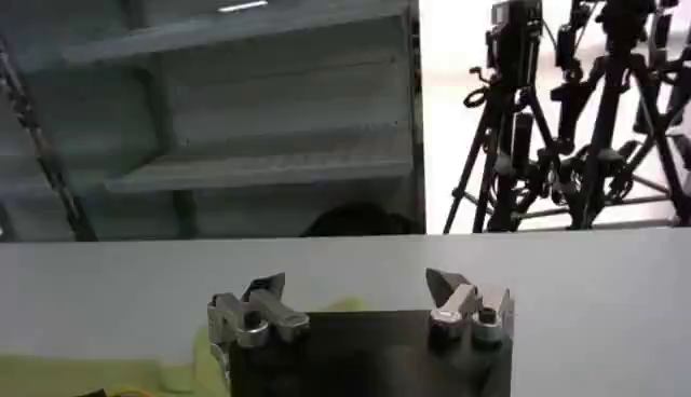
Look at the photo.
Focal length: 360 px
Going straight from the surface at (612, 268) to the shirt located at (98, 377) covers 45.8 cm.
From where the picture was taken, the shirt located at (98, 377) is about 28.6 cm away.
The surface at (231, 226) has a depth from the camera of 143.0 cm.
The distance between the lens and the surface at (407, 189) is 127.0 cm.
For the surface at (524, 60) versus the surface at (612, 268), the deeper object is the surface at (524, 60).
